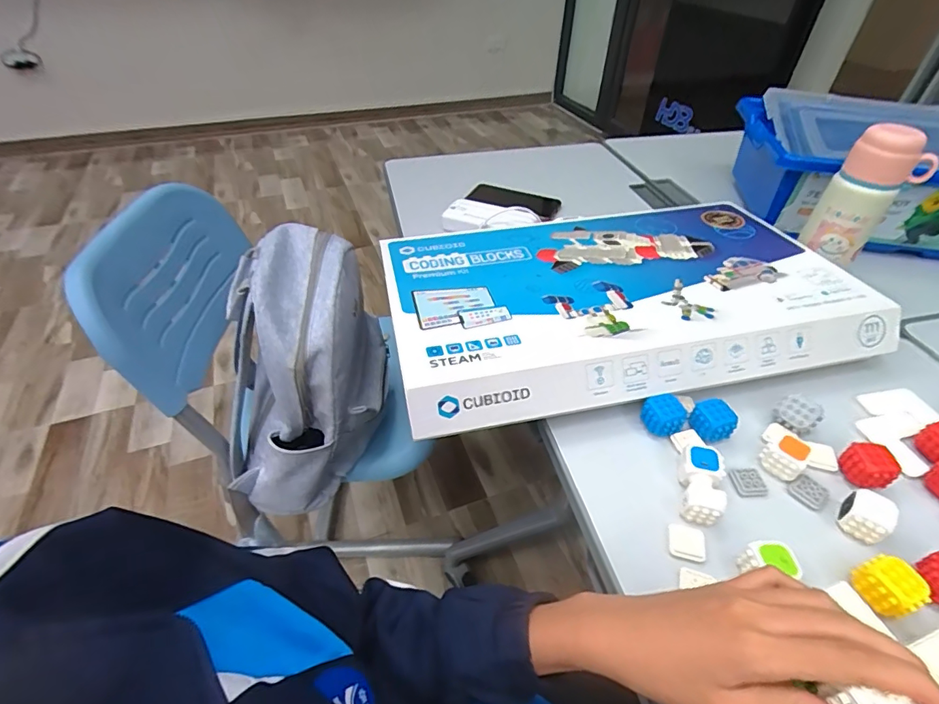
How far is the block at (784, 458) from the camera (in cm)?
44.5
